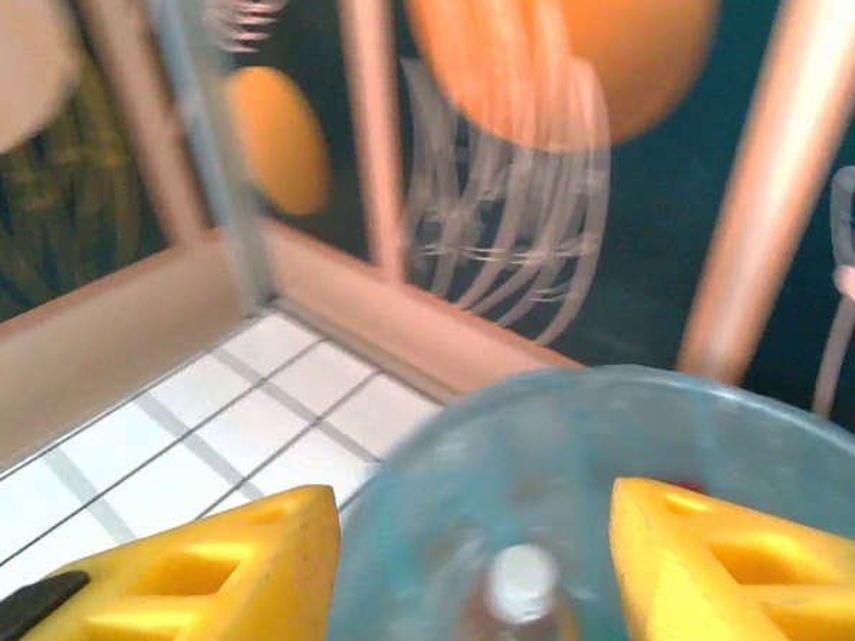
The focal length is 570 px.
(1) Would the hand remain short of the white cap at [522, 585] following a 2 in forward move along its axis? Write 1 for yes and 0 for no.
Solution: 1
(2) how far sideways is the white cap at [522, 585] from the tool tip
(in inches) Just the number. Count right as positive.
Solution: 1.1
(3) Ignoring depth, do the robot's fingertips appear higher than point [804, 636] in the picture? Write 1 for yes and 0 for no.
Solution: 1
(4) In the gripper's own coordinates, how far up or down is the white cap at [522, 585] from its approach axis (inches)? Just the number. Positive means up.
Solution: -6.7
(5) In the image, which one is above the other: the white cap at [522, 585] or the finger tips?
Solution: the finger tips
